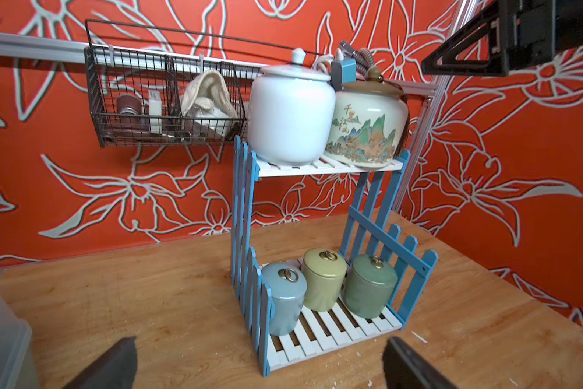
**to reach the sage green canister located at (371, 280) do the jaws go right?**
yes

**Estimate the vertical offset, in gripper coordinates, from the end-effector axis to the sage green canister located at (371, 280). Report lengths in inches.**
down: 8.5

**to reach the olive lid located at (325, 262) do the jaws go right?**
yes

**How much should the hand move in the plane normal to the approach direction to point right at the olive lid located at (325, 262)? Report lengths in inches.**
right: 4.9, down: 7.8

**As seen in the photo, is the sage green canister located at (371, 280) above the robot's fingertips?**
yes

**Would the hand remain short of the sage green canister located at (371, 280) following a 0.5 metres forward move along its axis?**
no

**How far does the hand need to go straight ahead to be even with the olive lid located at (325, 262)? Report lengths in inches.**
11.8

